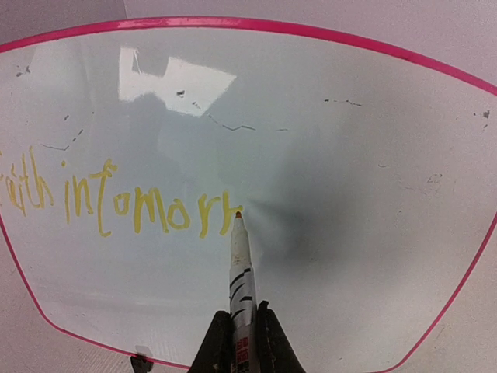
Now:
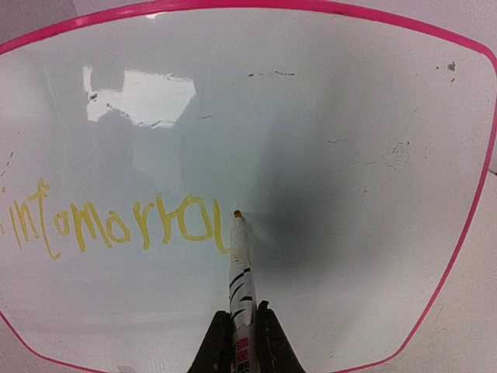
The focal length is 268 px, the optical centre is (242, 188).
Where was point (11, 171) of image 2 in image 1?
[74, 148]
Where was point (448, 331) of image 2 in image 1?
[446, 352]
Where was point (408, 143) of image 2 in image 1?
[441, 175]
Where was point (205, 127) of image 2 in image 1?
[278, 138]
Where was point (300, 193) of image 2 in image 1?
[346, 206]
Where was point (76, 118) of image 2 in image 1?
[156, 110]
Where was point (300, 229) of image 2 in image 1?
[340, 237]
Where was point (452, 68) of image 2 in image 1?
[486, 116]
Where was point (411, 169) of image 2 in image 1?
[439, 197]
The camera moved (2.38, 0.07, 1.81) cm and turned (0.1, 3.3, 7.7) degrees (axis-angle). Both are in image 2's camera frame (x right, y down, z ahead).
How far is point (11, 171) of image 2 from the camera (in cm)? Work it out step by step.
Match in image 1: (74, 148)
Lens distortion: too large to triangulate
Estimated depth ≈ 12.0 cm
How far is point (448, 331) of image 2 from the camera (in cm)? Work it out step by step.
Match in image 1: (446, 352)
Lens distortion: too large to triangulate
Estimated depth ≈ 24.5 cm
